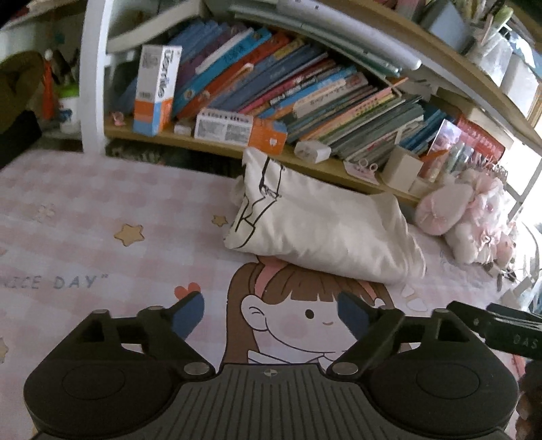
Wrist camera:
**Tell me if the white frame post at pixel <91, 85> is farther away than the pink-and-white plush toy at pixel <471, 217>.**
no

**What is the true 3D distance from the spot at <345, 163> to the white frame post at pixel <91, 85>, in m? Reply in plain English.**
The direct distance between the spot at <345, 163> and the white frame post at pixel <91, 85> works out to 0.464 m.

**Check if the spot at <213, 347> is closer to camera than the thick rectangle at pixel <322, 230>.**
yes

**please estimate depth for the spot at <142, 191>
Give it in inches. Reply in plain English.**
The z-distance from the camera to the spot at <142, 191> is 12.0 in.

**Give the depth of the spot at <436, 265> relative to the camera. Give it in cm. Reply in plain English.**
The z-distance from the camera to the spot at <436, 265> is 36.0 cm.

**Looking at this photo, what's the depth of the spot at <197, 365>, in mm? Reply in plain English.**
Relative to the camera, the spot at <197, 365> sits at a depth of 60 mm.

